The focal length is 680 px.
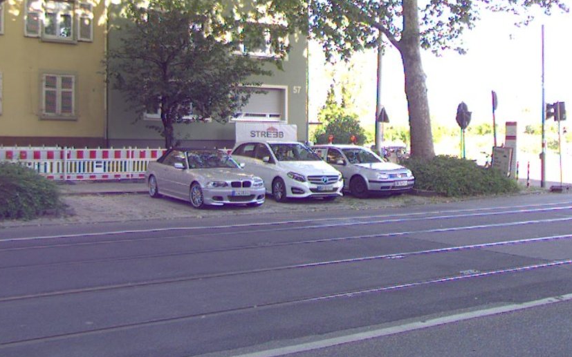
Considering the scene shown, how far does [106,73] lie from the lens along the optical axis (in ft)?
90.5

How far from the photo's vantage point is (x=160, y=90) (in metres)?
23.7

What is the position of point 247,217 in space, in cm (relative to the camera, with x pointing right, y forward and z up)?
(-72, 1264, -67)

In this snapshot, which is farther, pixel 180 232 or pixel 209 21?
pixel 209 21

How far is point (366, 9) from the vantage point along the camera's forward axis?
71.2 feet

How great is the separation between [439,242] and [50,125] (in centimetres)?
2081

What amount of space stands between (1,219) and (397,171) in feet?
34.9

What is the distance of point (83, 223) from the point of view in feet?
38.7

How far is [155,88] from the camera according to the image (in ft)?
80.8

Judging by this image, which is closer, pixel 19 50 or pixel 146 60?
pixel 19 50

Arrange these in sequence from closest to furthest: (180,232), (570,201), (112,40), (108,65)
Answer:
(180,232), (570,201), (108,65), (112,40)

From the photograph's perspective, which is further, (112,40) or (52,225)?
(112,40)

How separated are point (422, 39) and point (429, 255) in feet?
64.1

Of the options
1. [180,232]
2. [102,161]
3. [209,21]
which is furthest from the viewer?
[209,21]

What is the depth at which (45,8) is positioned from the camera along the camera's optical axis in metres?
26.6

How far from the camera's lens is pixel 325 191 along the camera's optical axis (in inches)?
710

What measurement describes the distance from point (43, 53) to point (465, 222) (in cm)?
1998

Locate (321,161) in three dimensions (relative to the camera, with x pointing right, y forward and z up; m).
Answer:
(0.97, 18.25, 0.44)

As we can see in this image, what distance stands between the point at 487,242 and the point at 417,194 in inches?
381

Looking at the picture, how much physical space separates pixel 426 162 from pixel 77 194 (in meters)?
10.3

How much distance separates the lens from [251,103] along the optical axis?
104 feet

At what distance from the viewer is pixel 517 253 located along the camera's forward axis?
8636mm

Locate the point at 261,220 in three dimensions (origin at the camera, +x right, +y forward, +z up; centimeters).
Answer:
(-43, 1186, -70)
